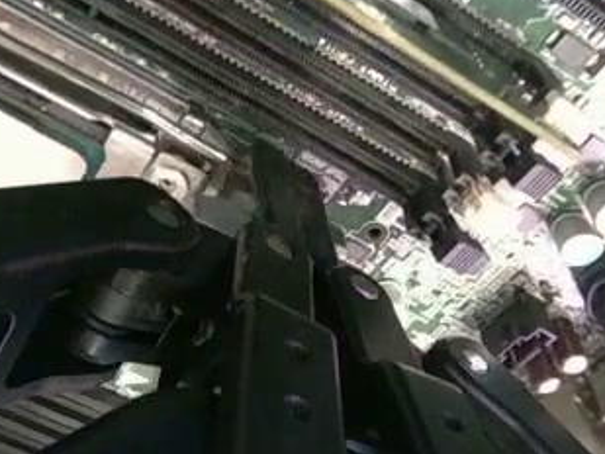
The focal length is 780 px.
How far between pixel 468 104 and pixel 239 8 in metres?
0.05

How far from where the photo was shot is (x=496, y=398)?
115 mm

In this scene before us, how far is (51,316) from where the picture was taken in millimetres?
103

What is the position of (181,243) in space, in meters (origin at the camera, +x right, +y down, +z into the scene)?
(-0.017, 0.002, 0.110)

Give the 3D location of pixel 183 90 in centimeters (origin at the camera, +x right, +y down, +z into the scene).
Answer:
(-2.3, -2.7, 15.0)

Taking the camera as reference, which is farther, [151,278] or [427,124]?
[427,124]

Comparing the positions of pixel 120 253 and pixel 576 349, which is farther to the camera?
pixel 576 349

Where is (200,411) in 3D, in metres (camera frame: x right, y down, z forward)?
(-0.011, 0.020, 0.084)

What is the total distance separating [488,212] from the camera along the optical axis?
0.15 m

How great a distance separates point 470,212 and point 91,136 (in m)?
0.07

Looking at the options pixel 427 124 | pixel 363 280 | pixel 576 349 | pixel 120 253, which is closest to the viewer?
pixel 120 253

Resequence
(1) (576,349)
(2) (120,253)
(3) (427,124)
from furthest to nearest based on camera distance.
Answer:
(1) (576,349) > (3) (427,124) > (2) (120,253)

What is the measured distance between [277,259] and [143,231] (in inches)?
0.95

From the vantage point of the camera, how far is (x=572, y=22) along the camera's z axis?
14.5 centimetres

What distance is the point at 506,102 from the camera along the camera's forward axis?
143mm

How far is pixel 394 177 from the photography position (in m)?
0.16

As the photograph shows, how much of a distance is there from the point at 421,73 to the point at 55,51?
6.9 centimetres

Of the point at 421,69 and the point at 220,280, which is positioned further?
the point at 421,69

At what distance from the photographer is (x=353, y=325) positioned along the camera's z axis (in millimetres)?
115

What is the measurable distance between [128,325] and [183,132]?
0.06 m

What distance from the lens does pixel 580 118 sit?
0.14m

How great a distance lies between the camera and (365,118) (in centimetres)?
15.3

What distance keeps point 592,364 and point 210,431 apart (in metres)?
0.14
